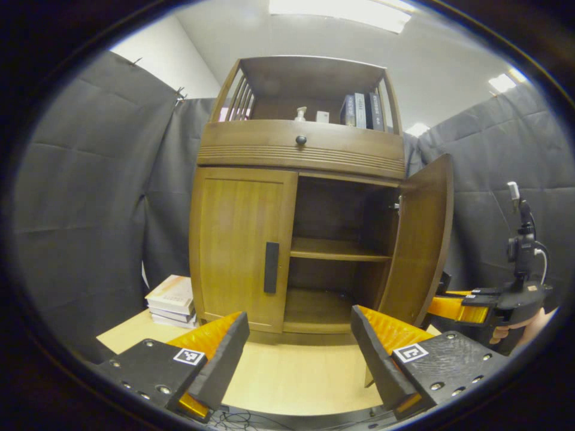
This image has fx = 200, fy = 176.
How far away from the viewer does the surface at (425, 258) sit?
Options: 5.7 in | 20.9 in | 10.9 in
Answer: 10.9 in
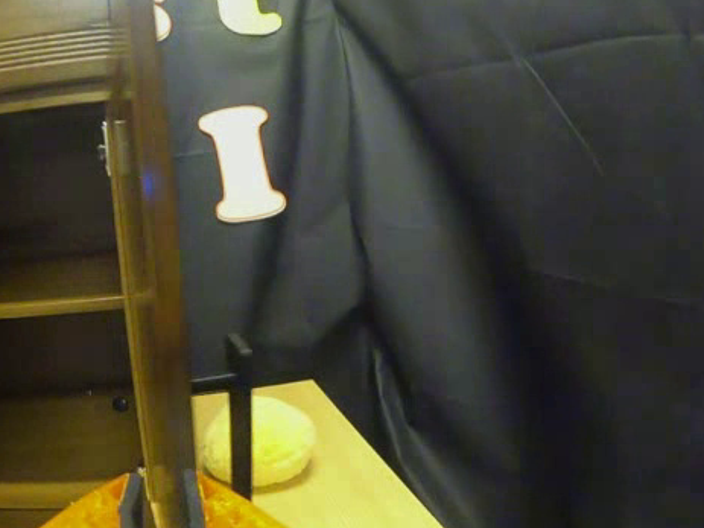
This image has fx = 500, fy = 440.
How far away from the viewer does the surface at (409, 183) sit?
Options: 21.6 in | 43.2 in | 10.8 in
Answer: 43.2 in
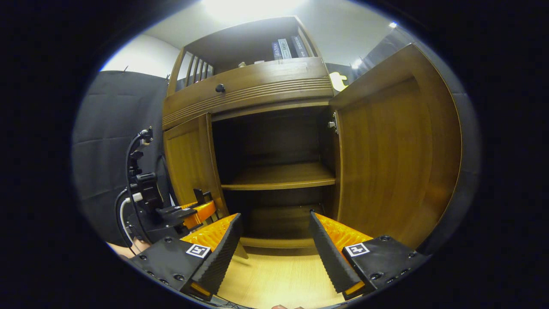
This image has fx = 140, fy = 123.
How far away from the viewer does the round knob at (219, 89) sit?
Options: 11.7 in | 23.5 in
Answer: 11.7 in
